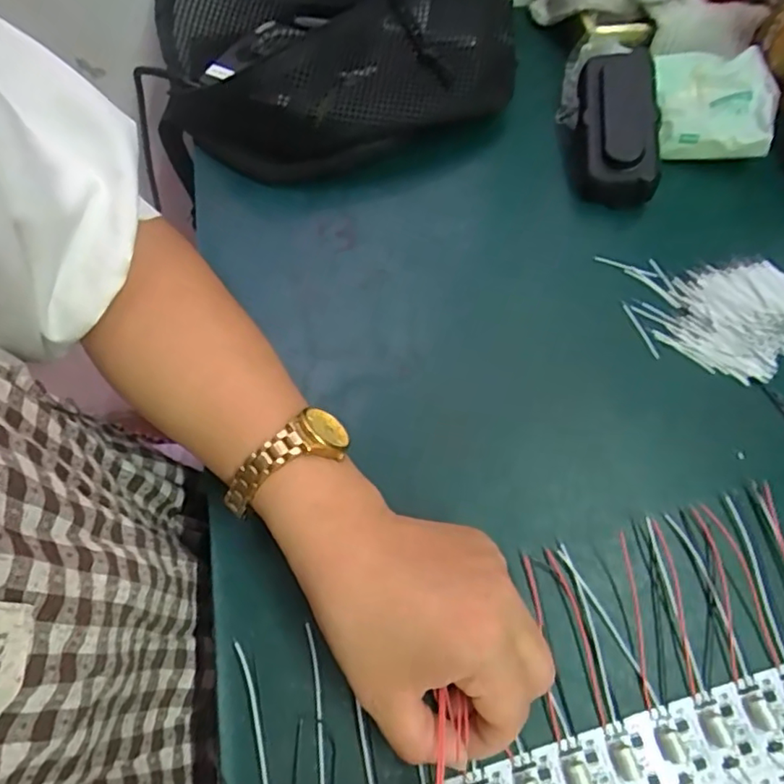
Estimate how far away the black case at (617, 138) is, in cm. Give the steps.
Opposite edges: (612, 54), (611, 208)
Real size ≈ 10.3 cm
Size in pixels = √((612 - 611)² + (208 - 54)²) = 154 px
Focal length ≈ 570 px
Depth = focal length × real size / size in pixels = 570 × 10.3 / 154 = 38.1 cm
